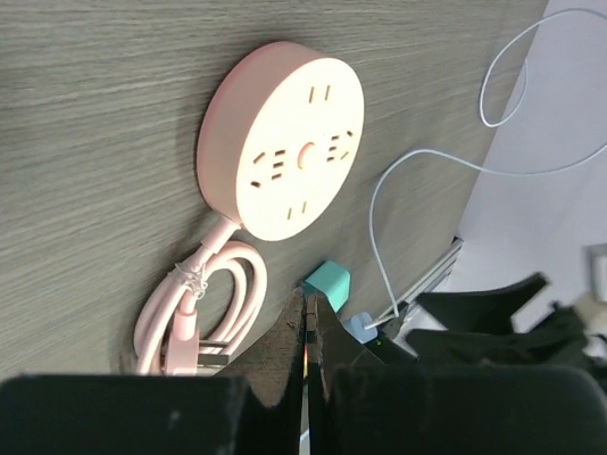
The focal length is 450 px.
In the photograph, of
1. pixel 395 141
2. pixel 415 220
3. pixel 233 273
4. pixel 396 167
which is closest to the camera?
pixel 233 273

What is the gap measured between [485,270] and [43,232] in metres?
0.760

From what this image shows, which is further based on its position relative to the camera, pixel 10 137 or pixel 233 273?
pixel 233 273

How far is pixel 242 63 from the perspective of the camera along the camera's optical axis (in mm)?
206

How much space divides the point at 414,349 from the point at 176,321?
0.653 ft

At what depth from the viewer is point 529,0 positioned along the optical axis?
1.579ft

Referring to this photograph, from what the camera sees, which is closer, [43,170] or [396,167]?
[43,170]

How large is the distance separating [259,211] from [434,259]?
529 mm

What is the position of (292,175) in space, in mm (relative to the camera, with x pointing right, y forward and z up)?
(-5, 232, 27)

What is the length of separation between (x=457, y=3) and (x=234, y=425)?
0.394 meters

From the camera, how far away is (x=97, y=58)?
15.9cm

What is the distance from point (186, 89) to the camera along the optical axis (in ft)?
0.635

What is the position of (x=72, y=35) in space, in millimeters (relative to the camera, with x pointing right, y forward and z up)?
(-76, 149, 63)

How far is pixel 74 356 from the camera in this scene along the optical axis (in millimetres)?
213

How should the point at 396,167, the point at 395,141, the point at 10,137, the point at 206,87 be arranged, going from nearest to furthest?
the point at 10,137
the point at 206,87
the point at 395,141
the point at 396,167

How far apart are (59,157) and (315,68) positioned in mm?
113

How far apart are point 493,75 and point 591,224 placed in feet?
1.003

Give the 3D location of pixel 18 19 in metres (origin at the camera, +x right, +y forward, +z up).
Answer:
(-0.085, 0.136, 0.062)

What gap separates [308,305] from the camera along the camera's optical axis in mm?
124

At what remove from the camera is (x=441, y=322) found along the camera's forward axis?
43.1cm

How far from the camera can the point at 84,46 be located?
0.154 m

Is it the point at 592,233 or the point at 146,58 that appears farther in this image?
the point at 592,233

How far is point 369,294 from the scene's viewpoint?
0.523 m
